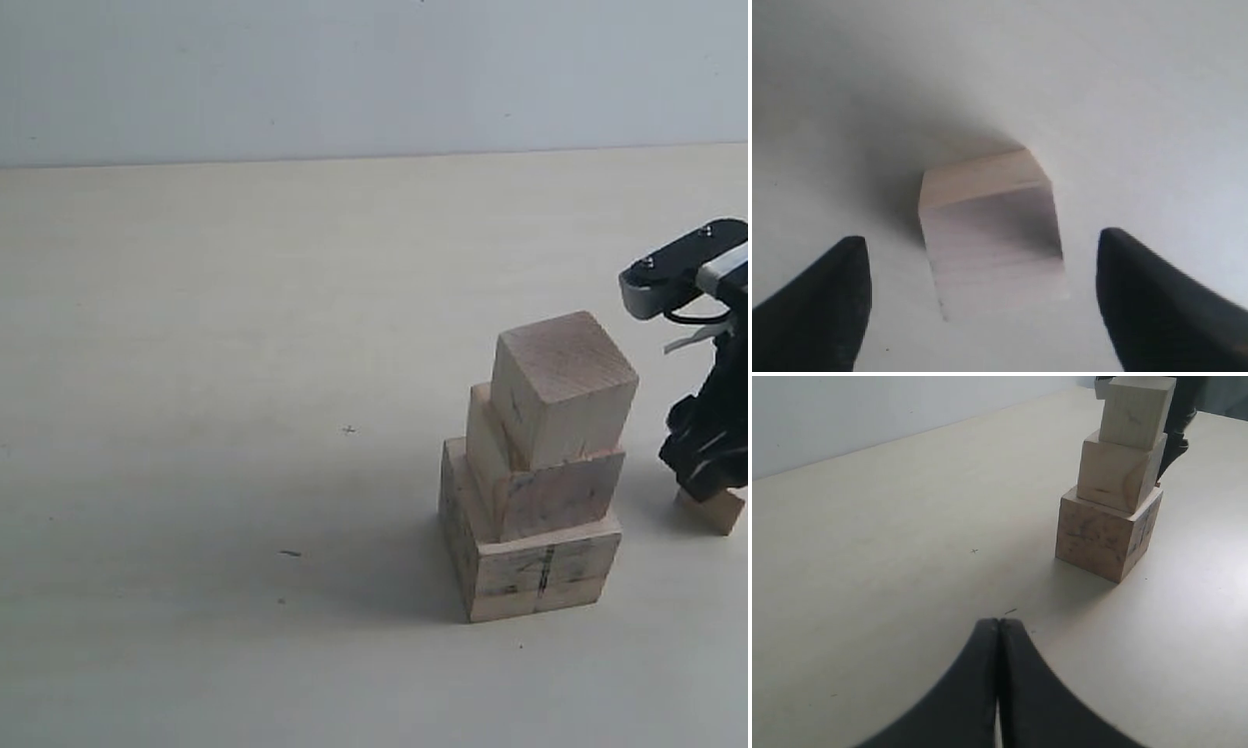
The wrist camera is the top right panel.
Prompt: TCP to the smallest cube near (991, 235), side/vertical/depth components? (Unit: inches)
Response: 0.1 in right, then 0.2 in up, then 0.3 in forward

